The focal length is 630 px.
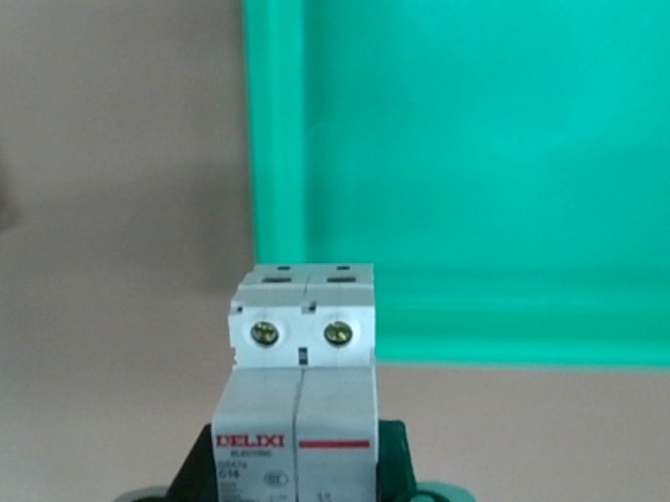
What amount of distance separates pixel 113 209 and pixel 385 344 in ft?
0.591

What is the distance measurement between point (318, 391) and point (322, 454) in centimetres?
1.5

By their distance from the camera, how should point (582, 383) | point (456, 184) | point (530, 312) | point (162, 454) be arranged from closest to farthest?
point (456, 184), point (530, 312), point (582, 383), point (162, 454)

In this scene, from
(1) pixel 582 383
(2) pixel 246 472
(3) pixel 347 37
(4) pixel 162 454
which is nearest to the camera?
(2) pixel 246 472

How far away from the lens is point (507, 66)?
32.6 cm

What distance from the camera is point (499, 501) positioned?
0.462m

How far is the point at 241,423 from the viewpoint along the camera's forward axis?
137 millimetres

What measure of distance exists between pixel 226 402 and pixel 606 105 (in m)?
0.279

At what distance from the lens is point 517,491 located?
0.456 metres

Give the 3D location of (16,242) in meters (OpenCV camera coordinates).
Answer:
(-0.195, -0.005, 0.383)

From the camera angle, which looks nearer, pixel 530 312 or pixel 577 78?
pixel 577 78

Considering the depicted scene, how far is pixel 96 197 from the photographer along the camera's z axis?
1.207 ft

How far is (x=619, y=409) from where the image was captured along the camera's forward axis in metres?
0.421

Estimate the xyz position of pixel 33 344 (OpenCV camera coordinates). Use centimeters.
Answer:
(-19.9, 6.2, 41.6)

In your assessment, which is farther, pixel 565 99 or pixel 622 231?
pixel 622 231

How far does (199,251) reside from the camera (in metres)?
0.381

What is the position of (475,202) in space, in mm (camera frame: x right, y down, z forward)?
(81, -28, 360)

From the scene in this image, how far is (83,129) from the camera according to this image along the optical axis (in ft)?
1.150

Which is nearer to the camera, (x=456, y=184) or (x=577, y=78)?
(x=577, y=78)

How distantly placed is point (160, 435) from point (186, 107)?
0.236m

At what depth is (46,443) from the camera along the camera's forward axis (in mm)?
452

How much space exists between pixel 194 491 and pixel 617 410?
1.216ft

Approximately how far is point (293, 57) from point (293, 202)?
0.259ft
